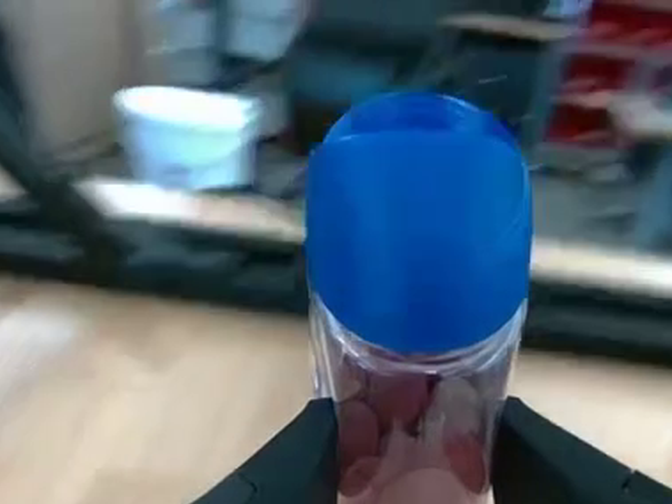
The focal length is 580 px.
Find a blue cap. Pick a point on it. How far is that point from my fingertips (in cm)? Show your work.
Where the fingertips would meet: at (409, 420), depth: about 10.9 cm
Blue cap: at (419, 187), depth: about 8.1 cm
Forward = object depth - fingertip depth = 8.1 - 10.9 = -2.8 cm
Right of the fingertips: about -0.1 cm
Down from the fingertips: about -3.8 cm
Distance = sqrt(forward^2 + right^2 + down^2) = sqrt((-2.8)^2 + (-0.1)^2 + (-3.8)^2) = 4.7 cm
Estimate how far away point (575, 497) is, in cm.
6.9
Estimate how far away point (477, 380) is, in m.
0.093
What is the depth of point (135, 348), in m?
0.281
